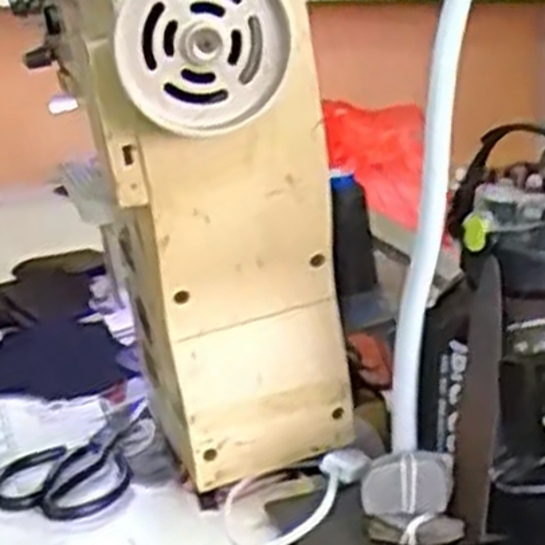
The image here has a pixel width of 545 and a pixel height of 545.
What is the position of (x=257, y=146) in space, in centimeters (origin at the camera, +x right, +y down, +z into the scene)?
(-1.0, -8.5, 69.4)

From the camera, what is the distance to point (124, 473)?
82.8cm

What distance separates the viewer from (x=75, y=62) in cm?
105.0

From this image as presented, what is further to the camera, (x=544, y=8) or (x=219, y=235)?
(x=544, y=8)

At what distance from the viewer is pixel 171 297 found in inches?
29.13

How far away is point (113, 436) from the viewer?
88.2 centimetres

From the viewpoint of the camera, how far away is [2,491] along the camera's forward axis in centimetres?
80.2

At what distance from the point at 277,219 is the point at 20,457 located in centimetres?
30.9

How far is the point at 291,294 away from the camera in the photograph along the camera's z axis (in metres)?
0.78

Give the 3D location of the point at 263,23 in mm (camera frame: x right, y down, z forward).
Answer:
(-6, -159, 648)

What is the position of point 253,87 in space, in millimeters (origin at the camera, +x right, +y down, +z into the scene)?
(-13, -120, 662)

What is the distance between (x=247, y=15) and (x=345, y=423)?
0.34 meters

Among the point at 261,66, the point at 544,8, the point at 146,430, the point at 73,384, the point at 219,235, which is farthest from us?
the point at 544,8

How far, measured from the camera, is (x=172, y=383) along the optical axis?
781 millimetres

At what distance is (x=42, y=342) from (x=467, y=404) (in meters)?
0.52

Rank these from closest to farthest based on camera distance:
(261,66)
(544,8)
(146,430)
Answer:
(261,66), (146,430), (544,8)

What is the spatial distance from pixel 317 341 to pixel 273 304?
0.151 ft

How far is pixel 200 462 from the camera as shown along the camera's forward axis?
784 mm

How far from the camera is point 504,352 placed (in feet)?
2.27

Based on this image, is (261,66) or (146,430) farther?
(146,430)

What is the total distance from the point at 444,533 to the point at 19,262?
34.52 inches

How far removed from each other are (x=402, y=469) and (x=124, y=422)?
288 millimetres

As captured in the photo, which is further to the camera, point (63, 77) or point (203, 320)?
point (63, 77)
